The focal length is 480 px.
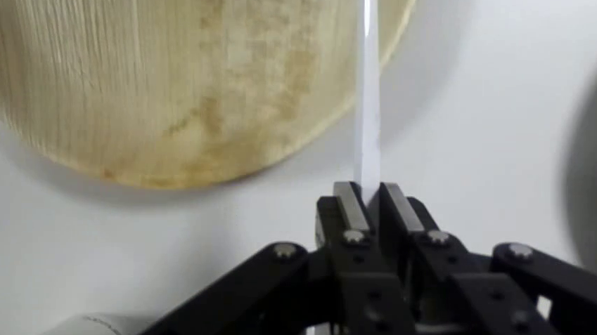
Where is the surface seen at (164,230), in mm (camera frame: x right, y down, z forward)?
(-77, 36, 273)

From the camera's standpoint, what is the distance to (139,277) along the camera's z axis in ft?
0.91

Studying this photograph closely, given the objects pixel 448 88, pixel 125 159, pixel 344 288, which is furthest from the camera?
pixel 448 88

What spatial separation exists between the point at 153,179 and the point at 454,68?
0.17m

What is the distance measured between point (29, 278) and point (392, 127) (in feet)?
0.74

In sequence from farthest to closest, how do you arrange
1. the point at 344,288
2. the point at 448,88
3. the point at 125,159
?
the point at 448,88 > the point at 125,159 > the point at 344,288

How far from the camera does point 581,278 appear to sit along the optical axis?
0.373ft

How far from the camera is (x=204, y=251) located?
0.27 m

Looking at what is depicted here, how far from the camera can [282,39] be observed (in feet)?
0.84

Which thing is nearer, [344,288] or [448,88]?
[344,288]

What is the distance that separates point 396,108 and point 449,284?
0.17m

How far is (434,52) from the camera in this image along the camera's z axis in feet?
0.86

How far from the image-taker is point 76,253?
0.27m

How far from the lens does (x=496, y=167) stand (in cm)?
26.9

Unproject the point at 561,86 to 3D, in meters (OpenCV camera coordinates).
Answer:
(0.140, -0.043, 0.264)

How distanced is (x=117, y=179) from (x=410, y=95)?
15.9 centimetres

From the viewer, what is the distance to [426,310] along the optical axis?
0.12m

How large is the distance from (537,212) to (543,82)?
0.232ft

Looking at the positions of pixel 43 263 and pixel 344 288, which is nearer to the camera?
pixel 344 288

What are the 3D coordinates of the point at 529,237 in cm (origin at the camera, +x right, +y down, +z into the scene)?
(12.7, 3.9, 27.4)

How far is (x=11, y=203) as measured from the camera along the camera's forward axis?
27.1 centimetres

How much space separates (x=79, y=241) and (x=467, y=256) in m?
0.23

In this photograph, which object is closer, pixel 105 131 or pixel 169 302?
pixel 105 131
